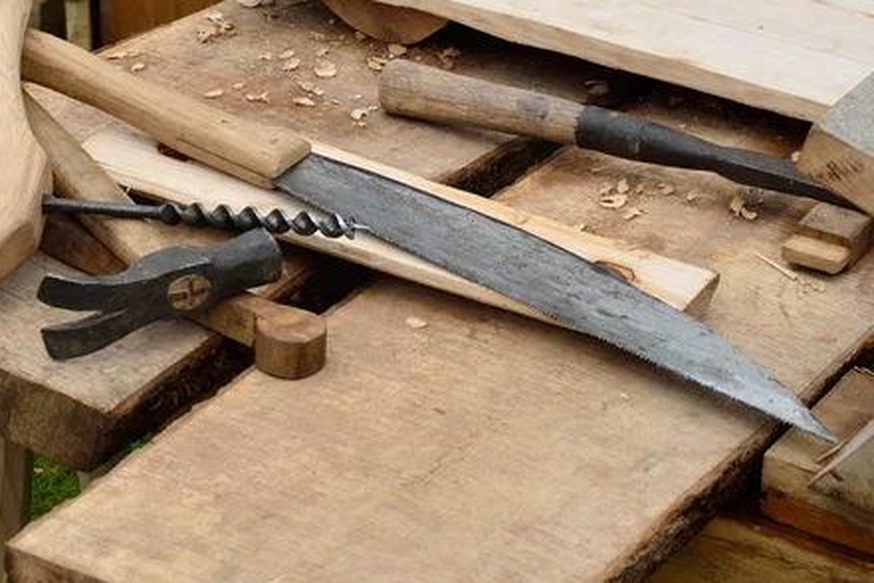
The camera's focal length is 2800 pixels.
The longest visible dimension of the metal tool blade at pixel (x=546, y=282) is 37 cm.
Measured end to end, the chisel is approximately 34 cm.
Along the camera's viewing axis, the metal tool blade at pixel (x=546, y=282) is 171 cm out.
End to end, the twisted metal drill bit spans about 20 cm.
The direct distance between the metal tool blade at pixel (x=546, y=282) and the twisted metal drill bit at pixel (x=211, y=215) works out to 21 cm.
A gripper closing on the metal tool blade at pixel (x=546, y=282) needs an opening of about 4 cm.
